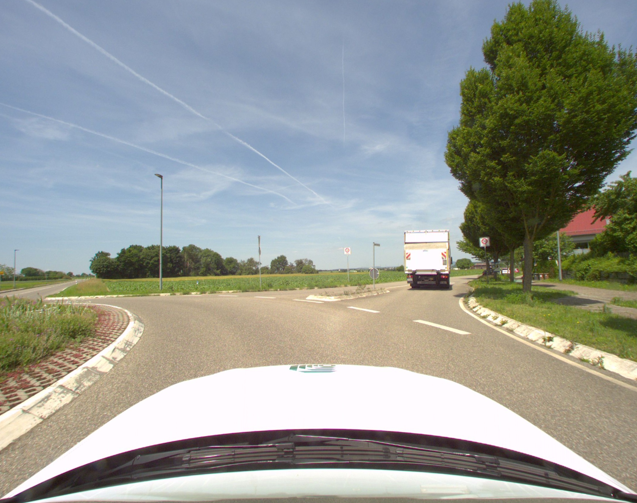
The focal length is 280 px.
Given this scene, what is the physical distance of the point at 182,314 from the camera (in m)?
8.53

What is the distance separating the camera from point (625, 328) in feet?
18.1

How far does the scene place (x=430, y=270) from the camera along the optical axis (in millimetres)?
16938

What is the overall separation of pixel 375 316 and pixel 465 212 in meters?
20.7

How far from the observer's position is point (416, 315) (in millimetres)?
8077

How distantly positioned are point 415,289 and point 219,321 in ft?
44.8

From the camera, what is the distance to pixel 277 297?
1414 cm

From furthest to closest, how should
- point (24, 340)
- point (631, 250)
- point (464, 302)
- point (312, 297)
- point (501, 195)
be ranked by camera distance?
point (631, 250) > point (312, 297) > point (464, 302) > point (501, 195) > point (24, 340)

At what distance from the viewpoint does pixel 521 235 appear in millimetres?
9603

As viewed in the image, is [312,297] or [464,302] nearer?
[464,302]

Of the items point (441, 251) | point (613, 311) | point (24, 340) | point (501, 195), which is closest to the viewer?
point (24, 340)

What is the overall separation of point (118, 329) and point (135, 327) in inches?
13.7

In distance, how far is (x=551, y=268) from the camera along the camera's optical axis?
118 feet

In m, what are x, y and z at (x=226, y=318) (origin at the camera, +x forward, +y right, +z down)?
(7.79, -2.61, 1.88)

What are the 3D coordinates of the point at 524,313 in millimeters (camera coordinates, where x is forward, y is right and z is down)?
(7154, 5092, 1520)

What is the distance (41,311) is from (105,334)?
112 centimetres

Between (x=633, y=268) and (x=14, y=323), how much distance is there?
2395 cm

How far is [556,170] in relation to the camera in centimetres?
850

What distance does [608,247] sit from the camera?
71.8 feet

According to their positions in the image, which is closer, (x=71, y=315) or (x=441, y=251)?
(x=71, y=315)

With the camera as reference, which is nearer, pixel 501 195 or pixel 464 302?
pixel 501 195

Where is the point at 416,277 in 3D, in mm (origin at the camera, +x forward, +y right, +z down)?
(19351, 6590, 1766)

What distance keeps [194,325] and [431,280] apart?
16.4 m
